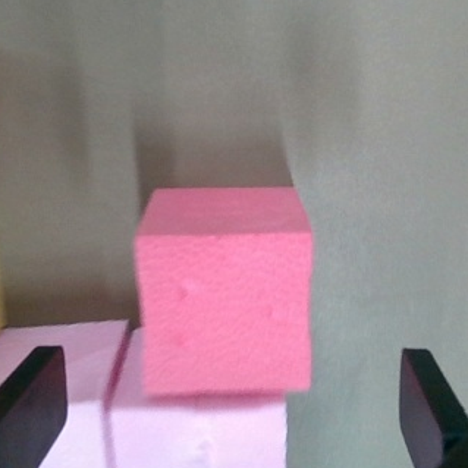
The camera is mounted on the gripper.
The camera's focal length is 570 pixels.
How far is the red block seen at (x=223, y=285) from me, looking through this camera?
Around 18.3 centimetres.
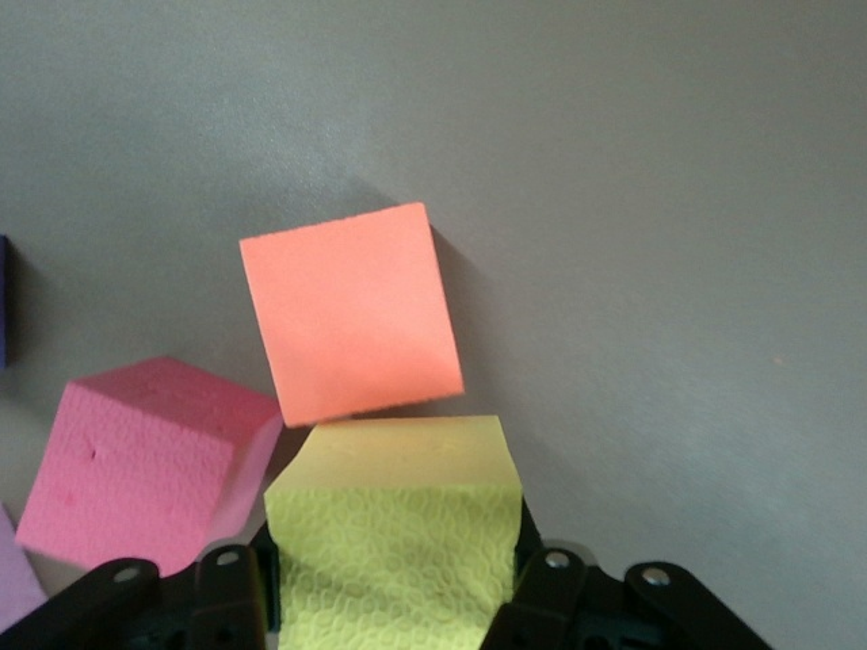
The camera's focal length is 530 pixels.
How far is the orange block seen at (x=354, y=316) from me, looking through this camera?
Around 16.6 centimetres.
